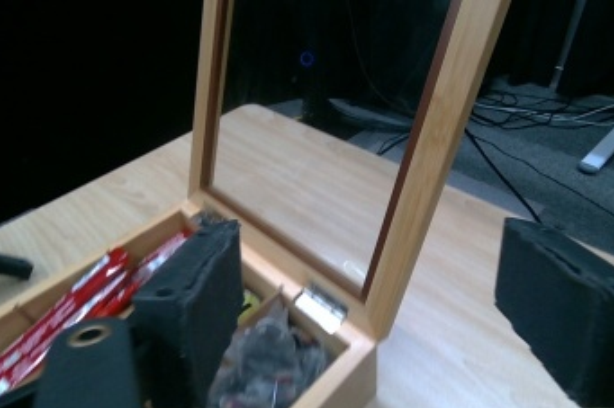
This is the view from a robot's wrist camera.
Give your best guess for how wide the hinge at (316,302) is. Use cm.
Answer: Around 1.9 centimeters across.
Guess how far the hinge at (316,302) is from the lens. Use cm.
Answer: Roughly 27.1 centimeters from the viewpoint.
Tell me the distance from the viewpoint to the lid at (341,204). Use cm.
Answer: Looks like 29.5 centimeters.
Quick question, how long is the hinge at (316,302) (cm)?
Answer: It's about 3.5 centimeters long.
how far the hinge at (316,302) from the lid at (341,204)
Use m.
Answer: It's about 0.075 meters.
